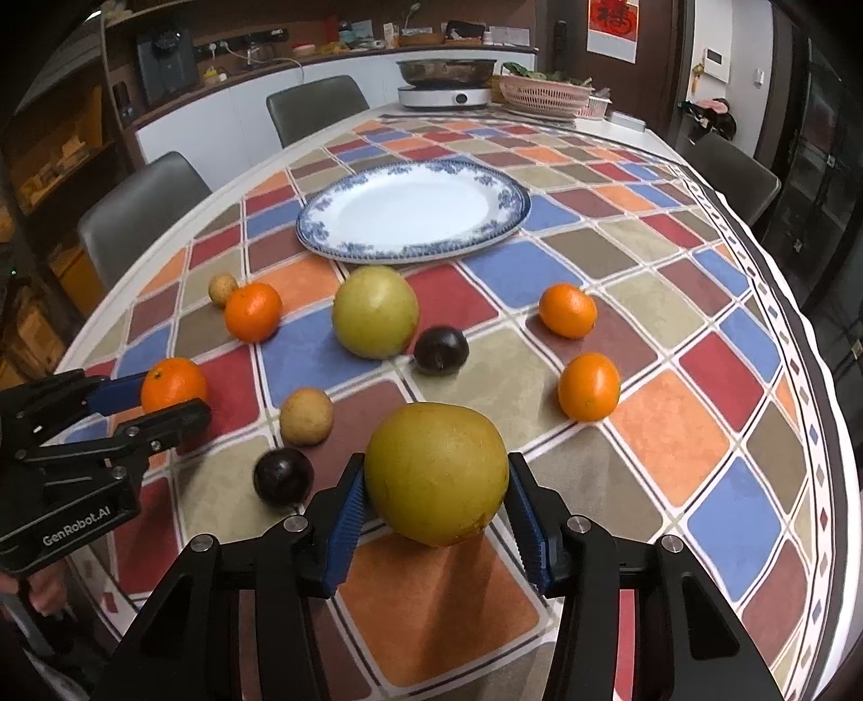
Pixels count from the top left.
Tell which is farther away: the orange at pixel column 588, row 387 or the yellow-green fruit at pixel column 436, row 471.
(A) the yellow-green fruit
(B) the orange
B

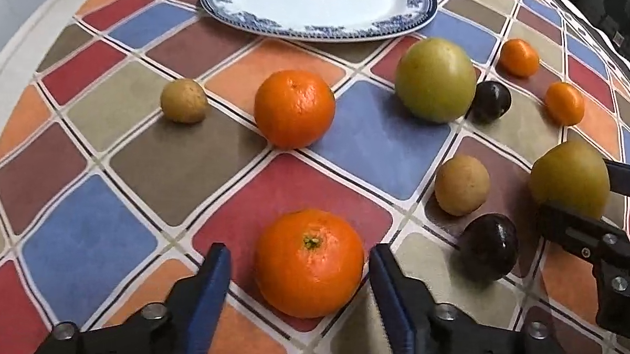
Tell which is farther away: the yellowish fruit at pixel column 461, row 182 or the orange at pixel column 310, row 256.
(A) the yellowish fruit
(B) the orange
A

